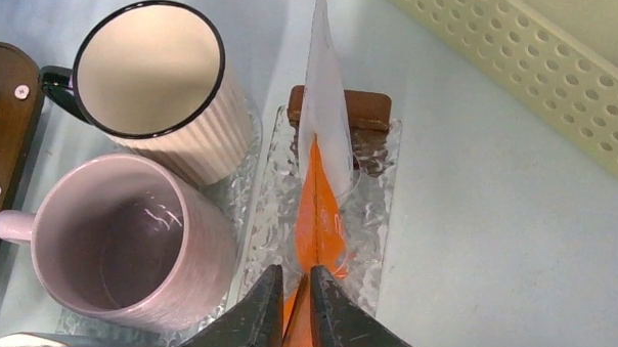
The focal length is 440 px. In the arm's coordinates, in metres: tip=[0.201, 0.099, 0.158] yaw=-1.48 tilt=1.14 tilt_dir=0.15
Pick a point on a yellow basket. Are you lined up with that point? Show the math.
Yellow basket: at (581, 59)
Going straight down, the gripper lands at: (326, 307)
Offset right in the picture ≈ 0.152 m
Offset up in the picture ≈ 0.132 m
Picture right, in the arm's axes = (cos(yaw), sin(yaw)) = (cos(-1.48), sin(-1.48)) = (0.091, -0.996)
Picture up, in the arm's axes = (-sin(yaw), cos(yaw)) = (0.996, 0.091)
Move = offset right · picture right + offset up · picture up = 0.152 · (0.091, -0.996) + 0.132 · (0.996, 0.091) = (0.145, -0.139) m
New position = tip + move = (0.201, 0.099) + (0.145, -0.139) = (0.346, -0.040) m
Length of the move = √(0.145² + (-0.139)²) = 0.201 m
Lined up (within 0.02 m)? 0.201 ≥ 0.02, so no
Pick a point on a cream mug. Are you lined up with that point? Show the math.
Cream mug: at (150, 85)
Going straight down, the gripper lands at: (326, 307)
Offset right in the picture ≈ -0.109 m
Offset up in the picture ≈ 0.140 m
Picture right, in the arm's axes = (cos(yaw), sin(yaw)) = (cos(-1.48), sin(-1.48)) = (0.091, -0.996)
Picture up, in the arm's axes = (-sin(yaw), cos(yaw)) = (0.996, 0.091)
Move = offset right · picture right + offset up · picture up = -0.109 · (0.091, -0.996) + 0.140 · (0.996, 0.091) = (0.130, 0.121) m
New position = tip + move = (0.201, 0.099) + (0.130, 0.121) = (0.331, 0.220) m
Length of the move = √(0.130² + 0.121²) = 0.178 m
Lined up (within 0.02 m)? 0.178 ≥ 0.02, so no
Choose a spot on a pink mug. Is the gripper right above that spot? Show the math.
Pink mug: at (129, 237)
Going straight down, the gripper lands at: (326, 307)
Offset right in the picture ≈ -0.133 m
Offset up in the picture ≈ 0.046 m
Picture right, in the arm's axes = (cos(yaw), sin(yaw)) = (cos(-1.48), sin(-1.48)) = (0.091, -0.996)
Picture up, in the arm's axes = (-sin(yaw), cos(yaw)) = (0.996, 0.091)
Move = offset right · picture right + offset up · picture up = -0.133 · (0.091, -0.996) + 0.046 · (0.996, 0.091) = (0.034, 0.137) m
New position = tip + move = (0.201, 0.099) + (0.034, 0.137) = (0.235, 0.236) m
Length of the move = √(0.034² + 0.137²) = 0.141 m
Lined up (within 0.02 m)? 0.141 ≥ 0.02, so no
